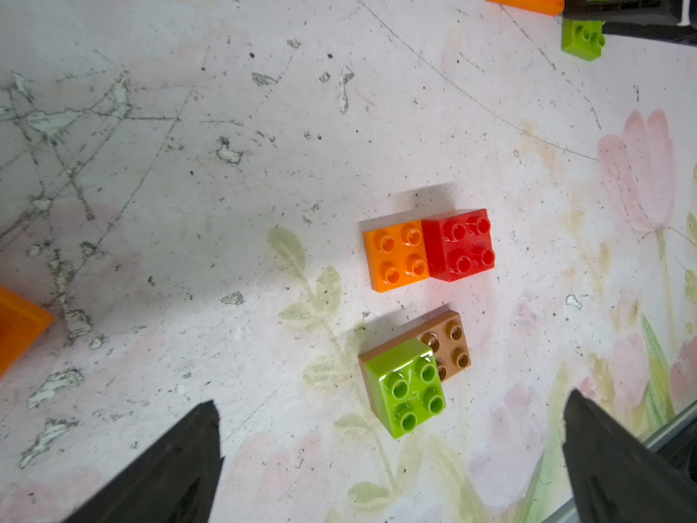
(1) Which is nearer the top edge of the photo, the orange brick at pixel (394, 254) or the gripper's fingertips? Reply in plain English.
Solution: The orange brick at pixel (394, 254) is closer to the top edge than the gripper's fingertips.
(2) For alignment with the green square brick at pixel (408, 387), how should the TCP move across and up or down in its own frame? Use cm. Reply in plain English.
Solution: The sideways and vertical offset from the gripper's axis to the green square brick at pixel (408, 387) is 0.7 centimetres right and 5.7 centimetres down.
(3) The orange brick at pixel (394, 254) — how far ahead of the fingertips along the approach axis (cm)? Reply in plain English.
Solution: Around 10.3 centimetres to go.
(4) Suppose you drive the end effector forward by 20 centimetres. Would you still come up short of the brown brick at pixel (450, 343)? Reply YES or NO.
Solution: NO.
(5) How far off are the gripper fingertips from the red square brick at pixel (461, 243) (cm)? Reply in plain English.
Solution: 10.9 centimetres in a straight line.
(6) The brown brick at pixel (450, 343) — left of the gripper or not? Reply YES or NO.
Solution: NO.
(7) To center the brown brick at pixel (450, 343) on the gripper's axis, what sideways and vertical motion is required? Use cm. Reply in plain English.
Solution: The sideways and vertical offset from the gripper's axis to the brown brick at pixel (450, 343) is 3.3 centimetres right and 6.7 centimetres down.
